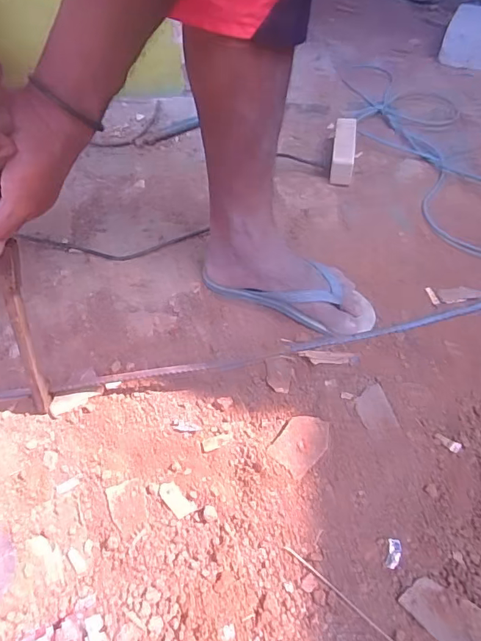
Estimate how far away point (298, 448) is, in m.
0.531
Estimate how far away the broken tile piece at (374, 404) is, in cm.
57.2
